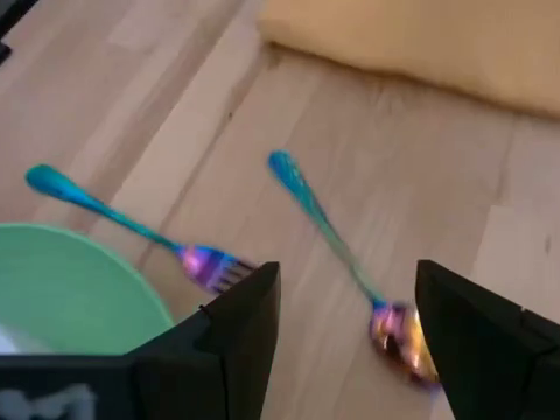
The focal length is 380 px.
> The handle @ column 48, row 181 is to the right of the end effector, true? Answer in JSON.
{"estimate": false}
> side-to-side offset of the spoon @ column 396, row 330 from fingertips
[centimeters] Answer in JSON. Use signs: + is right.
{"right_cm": 3.6}
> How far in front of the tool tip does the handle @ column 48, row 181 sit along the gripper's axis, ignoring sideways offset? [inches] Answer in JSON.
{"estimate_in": 6.3}
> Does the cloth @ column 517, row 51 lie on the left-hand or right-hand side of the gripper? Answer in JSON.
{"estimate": "right"}
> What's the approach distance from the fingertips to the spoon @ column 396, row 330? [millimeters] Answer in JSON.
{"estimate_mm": 74}
